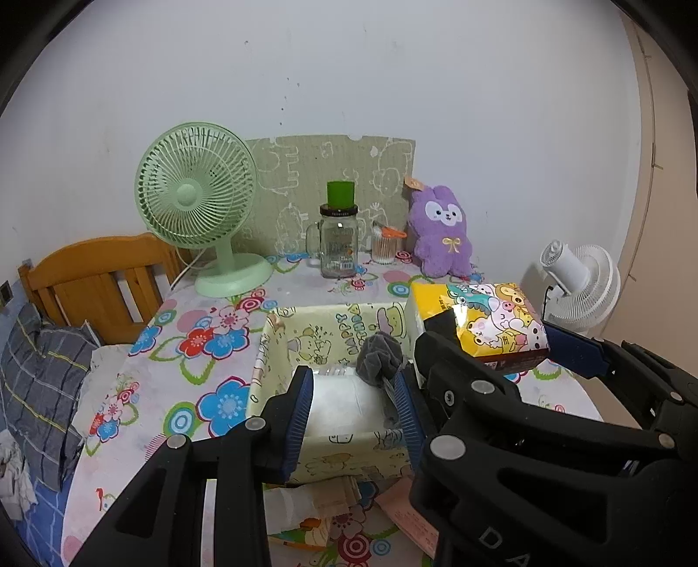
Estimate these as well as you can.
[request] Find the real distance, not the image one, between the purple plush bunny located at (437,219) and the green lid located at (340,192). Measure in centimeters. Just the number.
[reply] 22.0
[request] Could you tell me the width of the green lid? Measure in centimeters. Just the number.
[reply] 4.9
